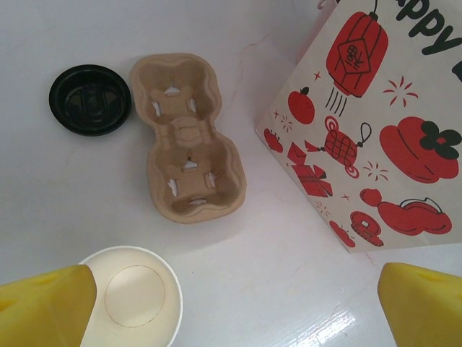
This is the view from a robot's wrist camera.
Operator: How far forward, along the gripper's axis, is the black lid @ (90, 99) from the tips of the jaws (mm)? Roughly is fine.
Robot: 286 mm
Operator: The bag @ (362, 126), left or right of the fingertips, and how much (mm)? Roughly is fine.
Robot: Right by 106 mm
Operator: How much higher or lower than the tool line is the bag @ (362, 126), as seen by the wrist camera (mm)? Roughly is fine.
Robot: Up by 5 mm
